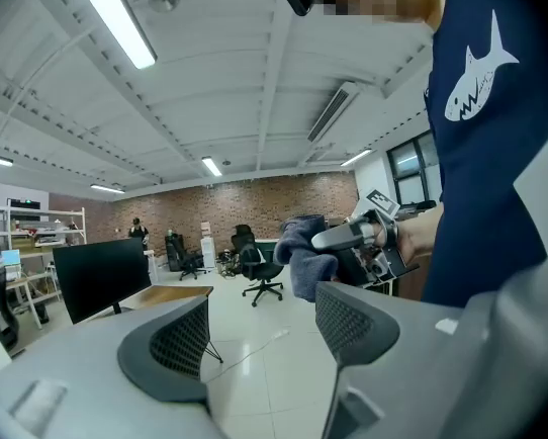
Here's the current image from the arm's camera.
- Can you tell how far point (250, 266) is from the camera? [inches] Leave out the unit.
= 81.2
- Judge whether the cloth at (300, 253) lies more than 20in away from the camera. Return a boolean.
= false
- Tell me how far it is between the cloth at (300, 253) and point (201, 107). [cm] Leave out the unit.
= 258.4
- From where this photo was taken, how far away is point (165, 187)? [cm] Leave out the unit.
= 422.9
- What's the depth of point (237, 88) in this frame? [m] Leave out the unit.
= 1.601
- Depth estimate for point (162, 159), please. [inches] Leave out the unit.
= 116.5
